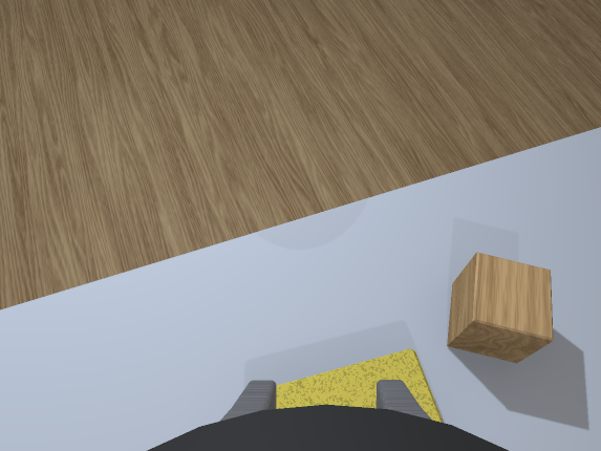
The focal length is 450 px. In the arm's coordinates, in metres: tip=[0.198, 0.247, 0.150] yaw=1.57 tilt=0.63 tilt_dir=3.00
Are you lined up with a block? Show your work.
Block: pixel (500, 308)
Spot straight below the gripper: (307, 441)
Offset right in the picture: about 0.110 m
Offset up in the picture: about 0.069 m
Picture right, in the arm's axes = (cos(yaw), sin(yaw)) = (cos(1.57), sin(1.57)) = (0.001, 1.000)
Picture up, in the arm's axes = (-sin(yaw), cos(yaw)) = (-1.000, 0.001)
Move = offset right * picture right + offset up * picture up = 0.110 * (0.001, 1.000) + 0.069 * (-1.000, 0.001) = (-0.069, 0.110) m
Target = tip + move = (0.198, 0.247) + (-0.069, 0.110) = (0.129, 0.357) m
Length of the move = sqrt((-0.069)^2 + 0.110^2) = 0.130 m
Lined up (within 0.02 m)? 0.130 >= 0.02, so no
